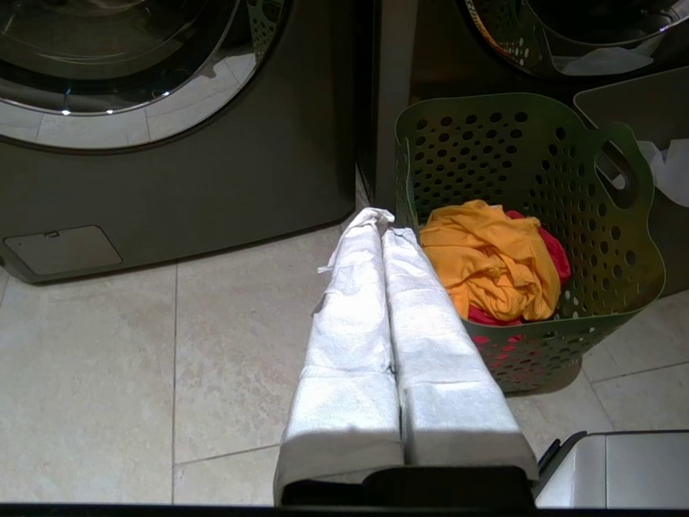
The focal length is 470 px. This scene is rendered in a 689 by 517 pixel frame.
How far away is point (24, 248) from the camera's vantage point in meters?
0.80

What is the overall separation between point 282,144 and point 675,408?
749 millimetres

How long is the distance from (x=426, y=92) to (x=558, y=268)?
1.108 feet

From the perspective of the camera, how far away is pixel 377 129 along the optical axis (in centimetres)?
79.8

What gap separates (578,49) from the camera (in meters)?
0.69

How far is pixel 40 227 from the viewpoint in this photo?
0.77 metres

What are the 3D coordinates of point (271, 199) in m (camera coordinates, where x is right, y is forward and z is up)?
(-0.133, 0.850, 0.107)

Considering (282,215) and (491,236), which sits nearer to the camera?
(491,236)

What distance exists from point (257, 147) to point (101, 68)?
0.24 meters

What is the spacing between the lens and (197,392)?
0.76 metres

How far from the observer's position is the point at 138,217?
2.603 feet

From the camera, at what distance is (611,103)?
0.76 metres

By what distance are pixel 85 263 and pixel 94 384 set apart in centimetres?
22.5

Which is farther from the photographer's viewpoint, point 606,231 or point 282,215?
point 282,215

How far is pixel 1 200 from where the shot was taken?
0.71 m

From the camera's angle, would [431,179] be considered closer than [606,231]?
No

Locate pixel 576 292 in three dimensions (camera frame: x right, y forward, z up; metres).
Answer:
(0.342, 0.690, -0.050)

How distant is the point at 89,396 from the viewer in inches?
29.98

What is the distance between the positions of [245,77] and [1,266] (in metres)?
0.60

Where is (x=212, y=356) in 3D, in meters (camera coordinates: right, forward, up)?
(-0.229, 0.800, -0.169)

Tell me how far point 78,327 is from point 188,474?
14.01 inches
